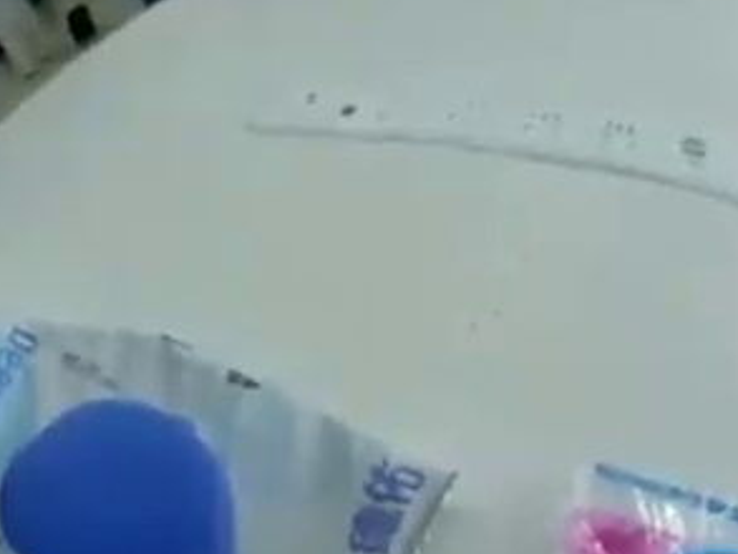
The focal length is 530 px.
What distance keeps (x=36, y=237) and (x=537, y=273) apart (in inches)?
11.87

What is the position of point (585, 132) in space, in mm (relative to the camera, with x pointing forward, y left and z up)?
(262, -114, 81)

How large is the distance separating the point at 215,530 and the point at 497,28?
389 mm

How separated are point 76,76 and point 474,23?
1.540ft

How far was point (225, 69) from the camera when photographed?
0.42m

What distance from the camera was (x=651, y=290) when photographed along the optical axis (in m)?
0.18

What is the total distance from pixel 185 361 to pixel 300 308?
0.05 meters

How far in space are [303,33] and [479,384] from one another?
0.38m

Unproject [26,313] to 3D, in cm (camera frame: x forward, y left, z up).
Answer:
(25.1, 18.8, -1.3)

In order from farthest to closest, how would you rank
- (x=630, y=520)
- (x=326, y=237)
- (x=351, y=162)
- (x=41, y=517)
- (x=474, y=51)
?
1. (x=474, y=51)
2. (x=351, y=162)
3. (x=326, y=237)
4. (x=41, y=517)
5. (x=630, y=520)

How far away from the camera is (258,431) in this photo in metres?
0.16

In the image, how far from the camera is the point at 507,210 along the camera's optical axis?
228 millimetres

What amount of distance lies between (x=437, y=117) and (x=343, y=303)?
14.1cm

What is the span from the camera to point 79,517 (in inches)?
5.79

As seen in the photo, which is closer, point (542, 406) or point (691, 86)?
point (542, 406)

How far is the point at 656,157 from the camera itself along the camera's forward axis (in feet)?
0.79

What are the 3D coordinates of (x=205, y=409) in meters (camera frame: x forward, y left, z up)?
(0.167, 0.054, -0.043)

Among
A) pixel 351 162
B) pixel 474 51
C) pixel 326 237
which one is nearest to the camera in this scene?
pixel 326 237

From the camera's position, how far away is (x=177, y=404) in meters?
0.17

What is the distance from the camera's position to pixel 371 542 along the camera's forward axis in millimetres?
125

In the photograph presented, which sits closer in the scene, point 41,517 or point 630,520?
point 630,520

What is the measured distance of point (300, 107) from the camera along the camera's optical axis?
13.08 inches

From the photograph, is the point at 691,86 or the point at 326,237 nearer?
the point at 326,237
